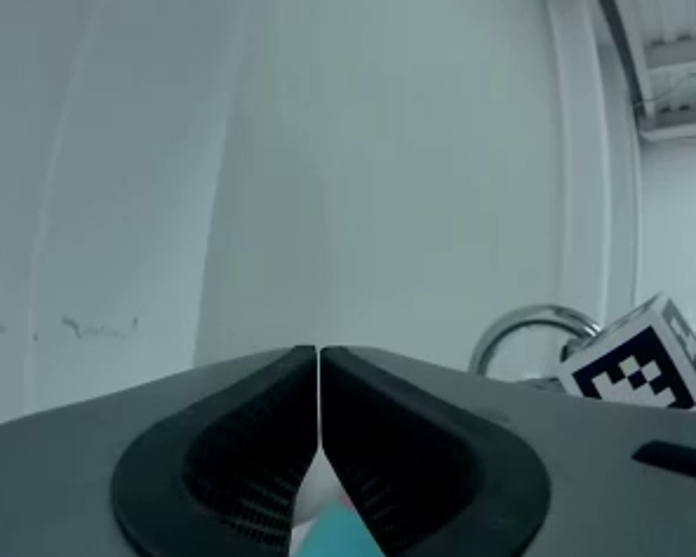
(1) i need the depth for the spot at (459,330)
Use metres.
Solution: Approximately 0.762 m.
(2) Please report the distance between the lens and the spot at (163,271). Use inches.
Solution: I'd estimate 7.4 in.
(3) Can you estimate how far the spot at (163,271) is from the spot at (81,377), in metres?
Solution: That's roughly 0.075 m.
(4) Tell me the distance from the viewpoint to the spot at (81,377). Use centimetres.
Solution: Maybe 16.7 cm.
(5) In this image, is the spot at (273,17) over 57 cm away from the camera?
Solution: No.
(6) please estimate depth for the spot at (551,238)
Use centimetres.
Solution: 118.8 cm from the camera.
